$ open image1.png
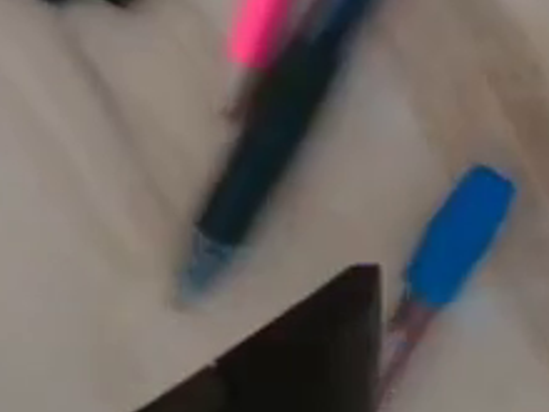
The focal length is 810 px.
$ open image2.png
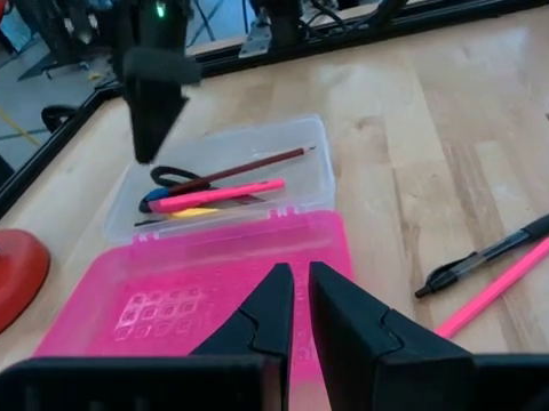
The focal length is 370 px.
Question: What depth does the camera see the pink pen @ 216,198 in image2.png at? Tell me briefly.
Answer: I'd say 36.7 cm.

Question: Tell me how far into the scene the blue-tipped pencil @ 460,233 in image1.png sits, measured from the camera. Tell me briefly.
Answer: 13.3 cm from the camera.

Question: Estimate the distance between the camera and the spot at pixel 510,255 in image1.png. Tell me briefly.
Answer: About 13.5 cm from the camera.

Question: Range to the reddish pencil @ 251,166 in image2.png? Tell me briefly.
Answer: It's about 39.6 cm away.

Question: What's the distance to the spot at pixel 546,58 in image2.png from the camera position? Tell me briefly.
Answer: About 41.5 cm from the camera.

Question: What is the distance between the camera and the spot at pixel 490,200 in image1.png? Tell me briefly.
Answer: Around 13.0 cm.

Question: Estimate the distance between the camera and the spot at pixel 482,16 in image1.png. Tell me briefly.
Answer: 12.9 cm, roughly.

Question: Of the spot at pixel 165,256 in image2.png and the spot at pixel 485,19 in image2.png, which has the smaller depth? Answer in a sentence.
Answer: It looks like the spot at pixel 165,256 in image2.png is nearer.

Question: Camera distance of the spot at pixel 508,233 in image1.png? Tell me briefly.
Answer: Roughly 13.5 cm from the viewpoint.

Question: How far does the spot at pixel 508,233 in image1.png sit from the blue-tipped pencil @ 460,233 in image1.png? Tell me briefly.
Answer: ~0.9 cm

